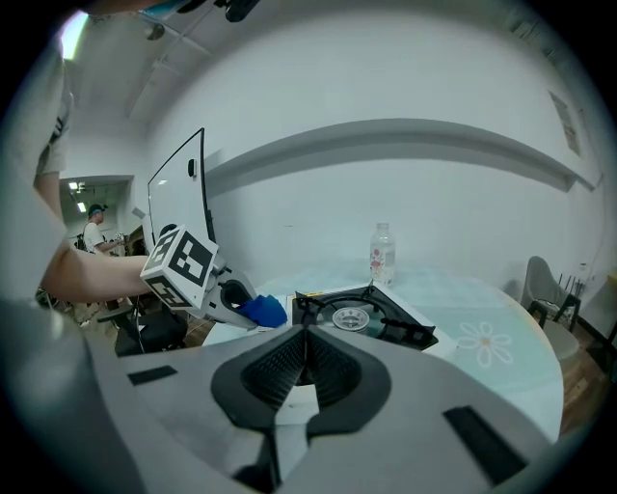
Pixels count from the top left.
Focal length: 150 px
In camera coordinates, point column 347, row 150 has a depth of 72.3cm.
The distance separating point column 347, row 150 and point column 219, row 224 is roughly 113.7cm.
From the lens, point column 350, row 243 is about 85.4cm away.
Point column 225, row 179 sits 102.2cm from the camera.
